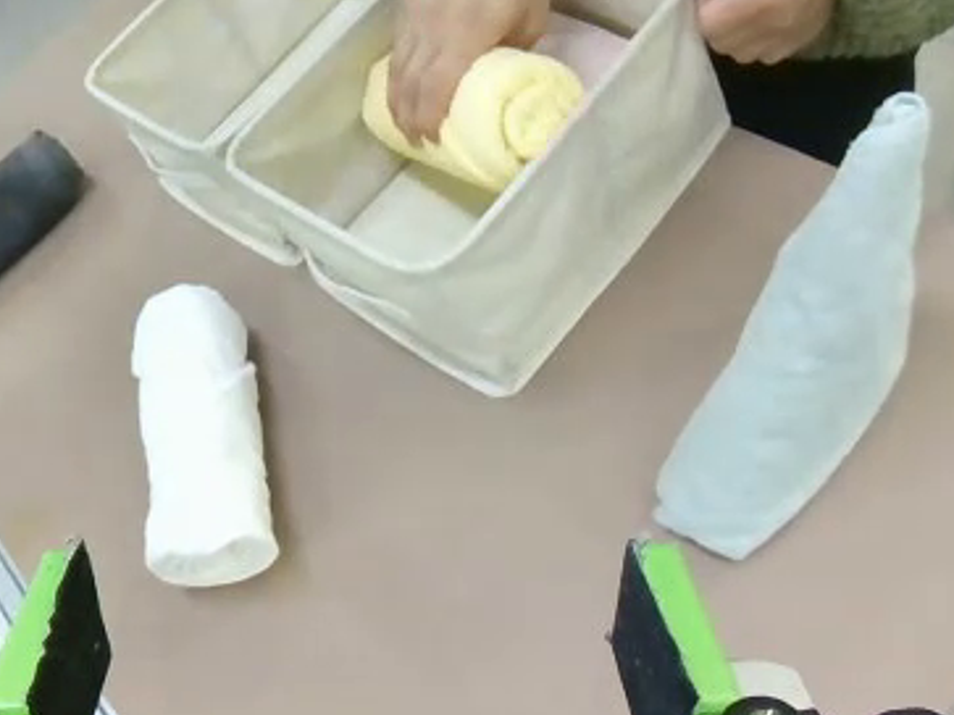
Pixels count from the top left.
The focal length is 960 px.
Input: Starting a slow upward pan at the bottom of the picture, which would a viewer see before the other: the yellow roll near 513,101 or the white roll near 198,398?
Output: the white roll
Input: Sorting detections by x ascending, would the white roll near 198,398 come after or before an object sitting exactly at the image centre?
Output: before
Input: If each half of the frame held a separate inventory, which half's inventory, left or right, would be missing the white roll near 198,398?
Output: right
